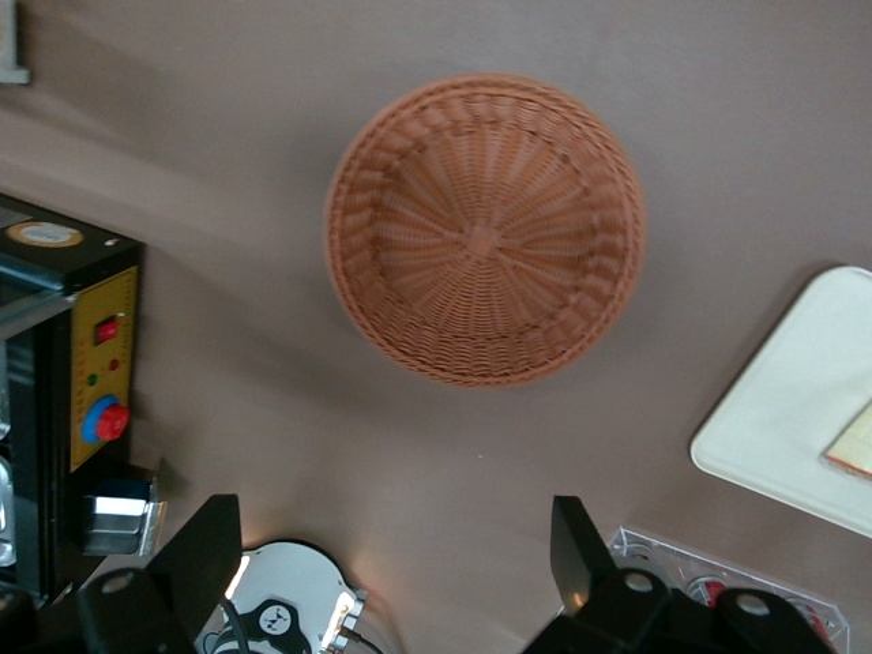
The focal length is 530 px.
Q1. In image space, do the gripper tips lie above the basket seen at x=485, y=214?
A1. No.

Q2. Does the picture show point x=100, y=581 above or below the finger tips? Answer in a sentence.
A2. Point x=100, y=581 appears below the finger tips in the picture.

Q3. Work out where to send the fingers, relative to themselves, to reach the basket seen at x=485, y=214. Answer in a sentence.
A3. Head 60 millimeters right, 109 millimeters up and 380 millimeters forward.

